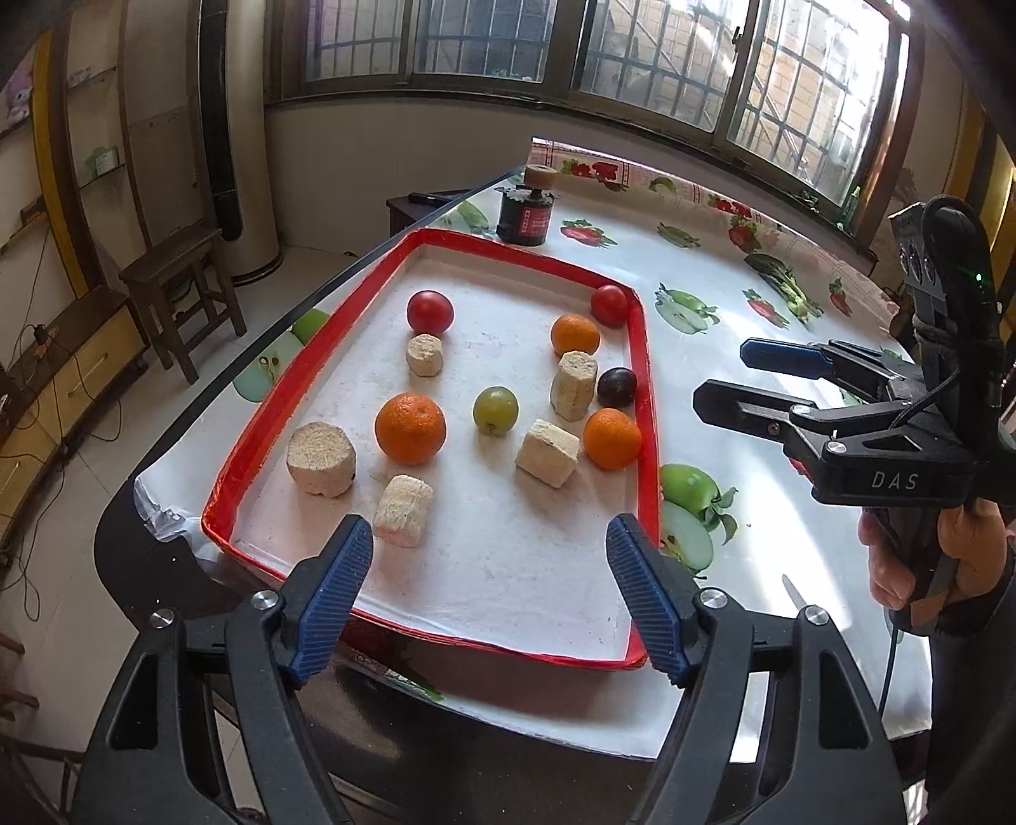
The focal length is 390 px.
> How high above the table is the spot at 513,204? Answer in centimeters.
4.2 centimeters
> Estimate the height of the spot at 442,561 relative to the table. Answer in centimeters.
0.0 centimeters
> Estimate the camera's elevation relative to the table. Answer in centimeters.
18.2 centimeters
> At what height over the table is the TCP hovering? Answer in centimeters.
6.1 centimeters
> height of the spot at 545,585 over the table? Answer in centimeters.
0.0 centimeters
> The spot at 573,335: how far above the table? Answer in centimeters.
2.6 centimeters
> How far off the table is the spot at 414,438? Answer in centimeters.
2.4 centimeters
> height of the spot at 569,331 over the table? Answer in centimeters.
2.7 centimeters
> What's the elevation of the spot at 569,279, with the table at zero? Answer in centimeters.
1.8 centimeters
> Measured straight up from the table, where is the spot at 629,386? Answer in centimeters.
1.8 centimeters
